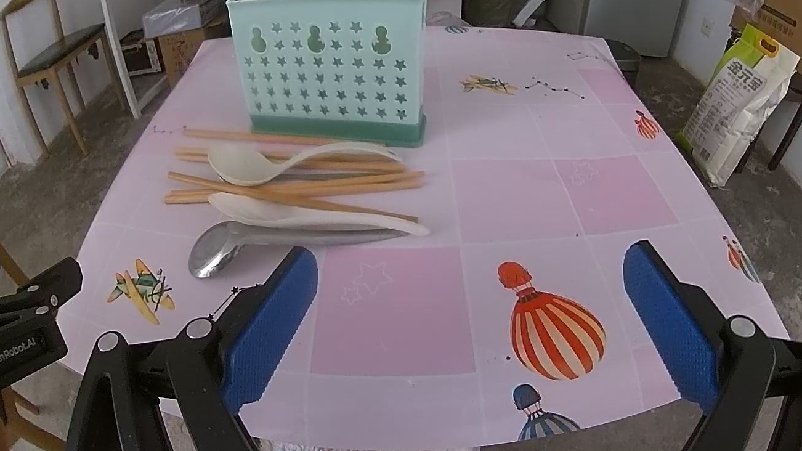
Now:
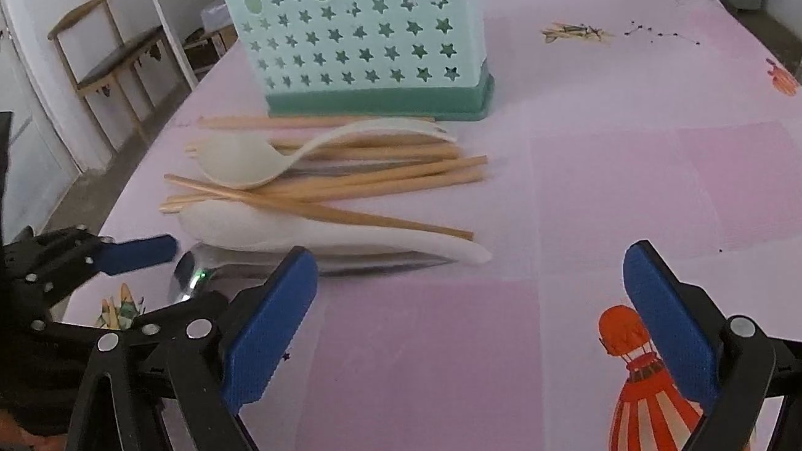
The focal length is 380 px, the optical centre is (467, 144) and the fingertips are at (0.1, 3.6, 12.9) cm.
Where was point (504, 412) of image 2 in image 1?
[444, 319]
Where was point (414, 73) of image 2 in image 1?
[374, 111]
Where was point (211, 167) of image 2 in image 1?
[223, 168]
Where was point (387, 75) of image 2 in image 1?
[354, 111]
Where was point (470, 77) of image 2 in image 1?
[413, 117]
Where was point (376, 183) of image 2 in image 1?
[347, 186]
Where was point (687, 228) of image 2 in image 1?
[556, 220]
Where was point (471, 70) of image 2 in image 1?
[414, 113]
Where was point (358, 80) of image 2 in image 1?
[331, 112]
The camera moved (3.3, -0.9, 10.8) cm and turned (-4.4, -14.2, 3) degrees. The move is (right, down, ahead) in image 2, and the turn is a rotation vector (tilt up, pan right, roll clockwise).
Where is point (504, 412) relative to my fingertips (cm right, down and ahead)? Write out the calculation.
Match in image 1: (444, 319)
Lens distortion: too large to triangulate
Depth by eye: about 11.6 cm
Right of the camera: about 1.4 cm
Down from the camera: about 10.0 cm
Offset = (right, down, depth) - fingertips = (1.4, 10.0, 11.6) - (0.1, 3.6, 12.9) = (1.3, 6.4, -1.3) cm
Is that point where the fingertips would close? no
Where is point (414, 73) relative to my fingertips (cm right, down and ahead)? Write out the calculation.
Match in image 1: (374, 111)
Lens distortion: small
Without the rotation = (374, 111) rotated by (4.4, 14.2, -3) degrees = (467, 85)
Parallax in x = 467 - 414 = 53 px
Pixels from centre = 467 - 467 = 0 px
Depth = (focal length * move right - pixels from centre * move ahead) / parallax = (380 * 3.3 - 0 * 10.8) / 53 = (1254 - 0) / 53 = 1254 / 53 = 23.7 cm
Right of the camera = (x - centre x) * depth / focal length = (414 - 467) * 23.7 / 380 = -3.3 cm
Down from the camera = (y - centre y) * depth / focal length = (73 - 144) * 23.7 / 380 = -4.4 cm
Offset = (right, down, depth) - fingertips = (-3.3, -4.4, 23.7) - (0.1, 3.6, 12.9) = (-3.4, -8.0, 10.8) cm
Is that point where the fingertips would close? no
